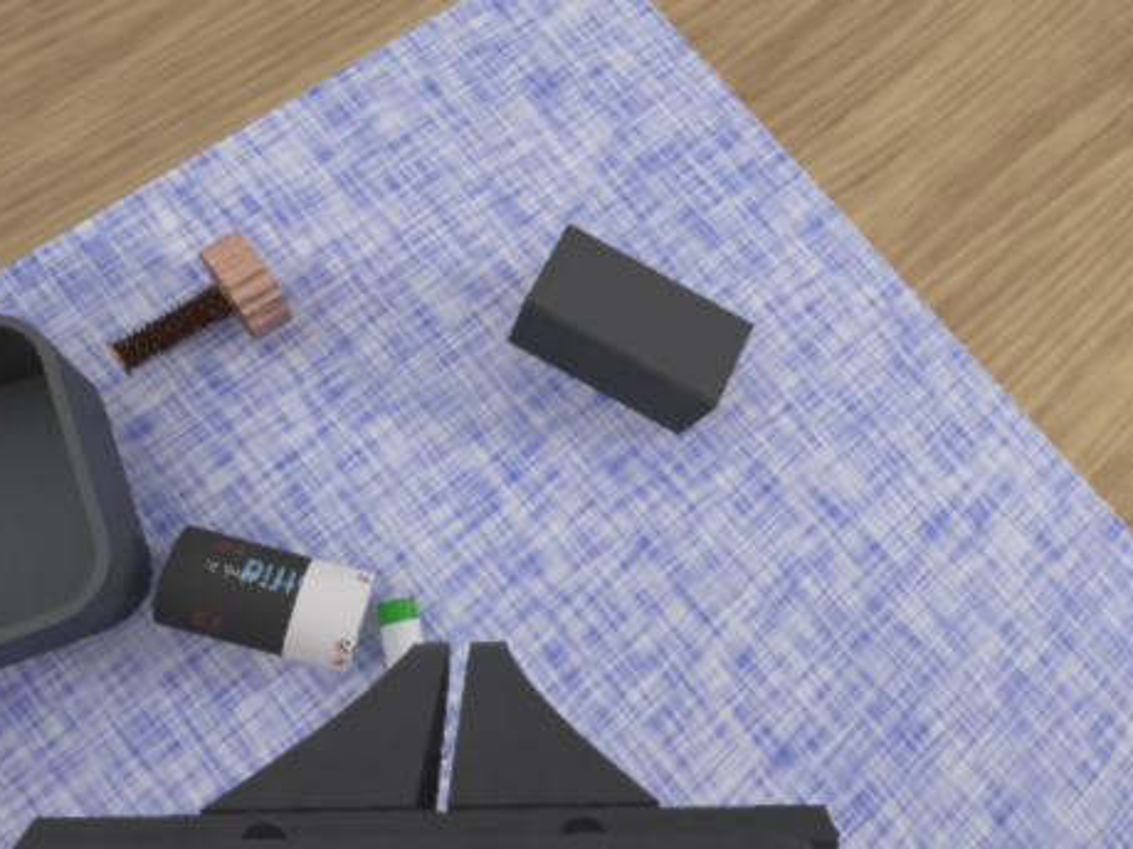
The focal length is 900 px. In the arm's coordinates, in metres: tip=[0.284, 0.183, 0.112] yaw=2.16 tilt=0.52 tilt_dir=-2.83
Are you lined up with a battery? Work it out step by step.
Battery: pixel (262, 598)
Going straight down, the gripper lands at: (427, 654)
Offset right in the picture ≈ -0.042 m
Offset up in the picture ≈ 0.014 m
Picture right, in the arm's axes = (cos(yaw), sin(yaw)) = (cos(2.16), sin(2.16)) = (-0.556, 0.831)
Picture up, in the arm's axes = (-sin(yaw), cos(yaw)) = (-0.831, -0.556)
Move = offset right × picture right + offset up × picture up = -0.042 × (-0.556, 0.831) + 0.014 × (-0.831, -0.556) = (0.012, -0.043) m
New position = tip + move = (0.284, 0.183) + (0.012, -0.043) = (0.296, 0.140) m
Length of the move = √(0.012² + (-0.043)²) = 0.045 m
Lined up (within 0.02 m)? 0.045 ≥ 0.02, so no
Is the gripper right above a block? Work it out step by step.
Block: pixel (630, 331)
Going straight down, the gripper lands at: (427, 654)
Offset right in the picture ≈ 0.053 m
Offset up in the picture ≈ 0.084 m
Picture right, in the arm's axes = (cos(yaw), sin(yaw)) = (cos(2.16), sin(2.16)) = (-0.556, 0.831)
Picture up, in the arm's axes = (-sin(yaw), cos(yaw)) = (-0.831, -0.556)
Move = offset right × picture right + offset up × picture up = 0.053 × (-0.556, 0.831) + 0.084 × (-0.831, -0.556) = (-0.099, -0.003) m
New position = tip + move = (0.284, 0.183) + (-0.099, -0.003) = (0.185, 0.180) m
Length of the move = √((-0.099)² + (-0.003)²) = 0.099 m
Lined up (within 0.02 m)? 0.099 ≥ 0.02, so no
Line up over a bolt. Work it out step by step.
Bolt: pixel (225, 297)
Going straight down, the gripper lands at: (427, 654)
Offset right in the picture ≈ -0.058 m
Offset up in the picture ≈ 0.095 m
Picture right, in the arm's axes = (cos(yaw), sin(yaw)) = (cos(2.16), sin(2.16)) = (-0.556, 0.831)
Picture up, in the arm's axes = (-sin(yaw), cos(yaw)) = (-0.831, -0.556)
Move = offset right × picture right + offset up × picture up = -0.058 × (-0.556, 0.831) + 0.095 × (-0.831, -0.556) = (-0.047, -0.101) m
New position = tip + move = (0.284, 0.183) + (-0.047, -0.101) = (0.237, 0.082) m
Length of the move = √((-0.047)² + (-0.101)²) = 0.111 m
Lined up to begin with (within 0.02 m)? 0.111 ≥ 0.02, so no
